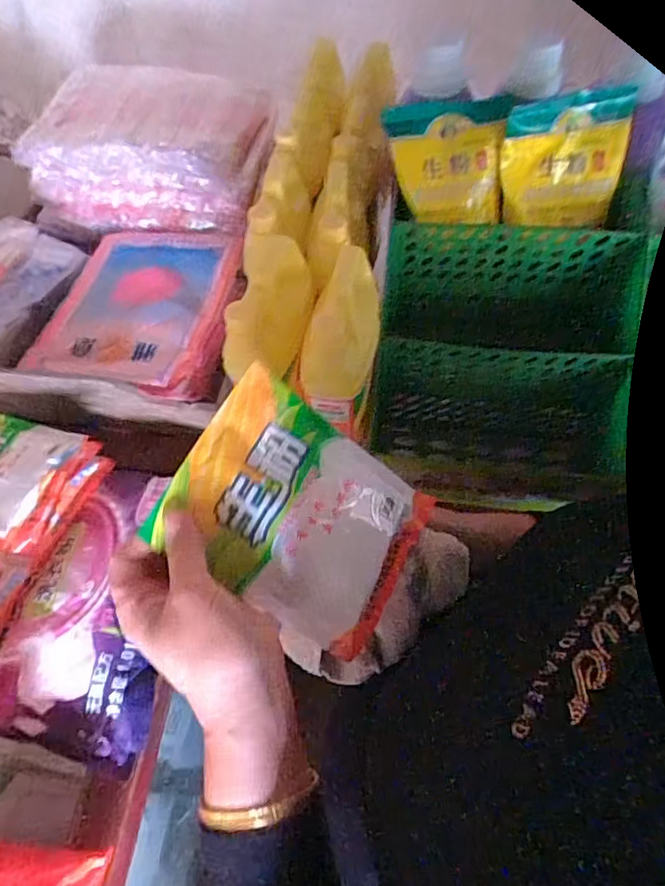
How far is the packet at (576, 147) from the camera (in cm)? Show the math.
Edge pixels: (572, 92), (571, 227)
True size: about 13.5 cm
Apparent size = sqrt((572 - 571)^2 + (227 - 92)^2) = 135 px
Focal length: about 550 px
Distance = focal length * true size / apparent size = 550 * 13.5 / 135 = 55.0 cm
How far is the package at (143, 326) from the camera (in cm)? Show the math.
Edge pixels: (28, 349), (213, 385)
True size: about 25.2 cm
Apparent size = sqrt((213 - 28)^2 + (385 - 349)^2) = 188 px
Distance = focal length * true size / apparent size = 550 * 25.2 / 188 = 73.7 cm
